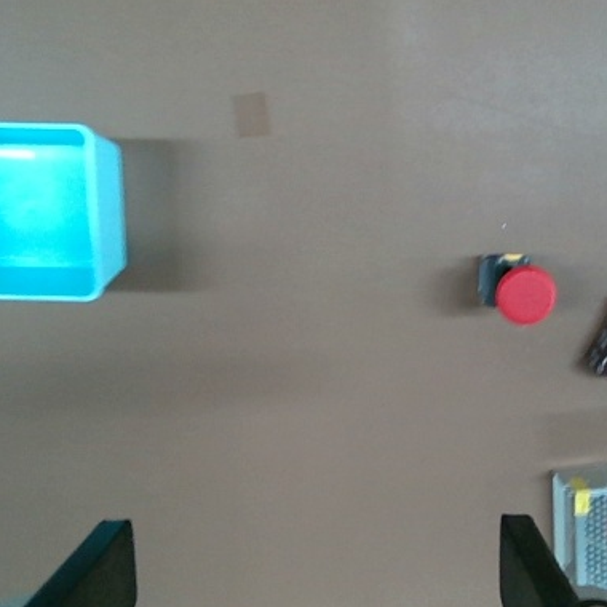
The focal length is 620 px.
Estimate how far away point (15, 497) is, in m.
0.483
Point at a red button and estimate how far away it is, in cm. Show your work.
Pixel: (526, 291)
Edge pixels: (495, 295), (555, 295)
Apparent size = 555 − 495 = 60 px
Real size ≈ 3.8 cm
Distance from the camera = focal length × real size ÷ apparent size = 620 × 3.8 ÷ 60 = 39.3 cm
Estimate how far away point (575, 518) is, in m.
0.473
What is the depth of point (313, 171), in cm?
44.3
